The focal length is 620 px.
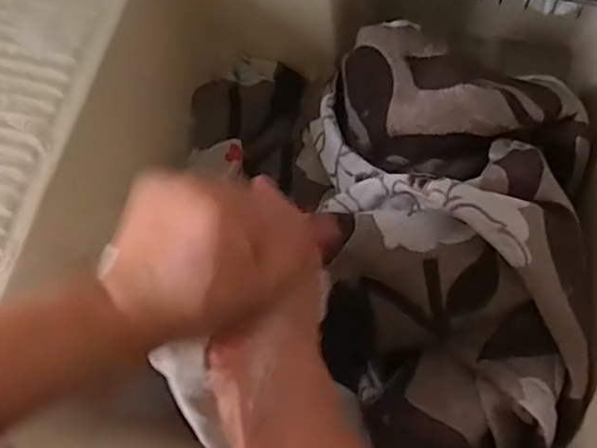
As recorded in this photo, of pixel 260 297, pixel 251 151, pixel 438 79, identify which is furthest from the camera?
pixel 251 151

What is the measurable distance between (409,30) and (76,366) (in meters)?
0.389

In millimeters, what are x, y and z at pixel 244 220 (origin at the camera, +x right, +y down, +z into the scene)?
(-27, -2, 314)

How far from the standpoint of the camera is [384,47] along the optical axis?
526 millimetres

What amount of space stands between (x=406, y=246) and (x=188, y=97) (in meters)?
0.289

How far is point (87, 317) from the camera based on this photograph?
0.288 m

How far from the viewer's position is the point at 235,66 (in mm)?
632

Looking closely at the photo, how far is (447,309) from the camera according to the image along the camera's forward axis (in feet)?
1.575

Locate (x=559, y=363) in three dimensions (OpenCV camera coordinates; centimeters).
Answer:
(19.7, 10.5, 45.4)

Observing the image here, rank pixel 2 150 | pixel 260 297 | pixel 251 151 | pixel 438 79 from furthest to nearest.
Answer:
pixel 251 151 > pixel 438 79 > pixel 2 150 > pixel 260 297

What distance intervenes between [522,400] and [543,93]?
253 mm

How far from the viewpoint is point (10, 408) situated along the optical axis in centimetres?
27.0

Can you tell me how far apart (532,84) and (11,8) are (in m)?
0.429

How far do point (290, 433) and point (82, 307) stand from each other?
0.118 metres

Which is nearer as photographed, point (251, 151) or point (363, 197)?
point (363, 197)

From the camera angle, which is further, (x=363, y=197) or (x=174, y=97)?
(x=174, y=97)

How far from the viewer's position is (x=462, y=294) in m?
0.479

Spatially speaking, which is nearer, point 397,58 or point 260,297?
point 260,297

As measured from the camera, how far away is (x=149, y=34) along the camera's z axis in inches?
23.45

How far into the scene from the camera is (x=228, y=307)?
0.305 metres

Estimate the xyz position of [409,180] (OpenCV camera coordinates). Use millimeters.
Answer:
(88, -34, 484)

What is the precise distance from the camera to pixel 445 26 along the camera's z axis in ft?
2.086
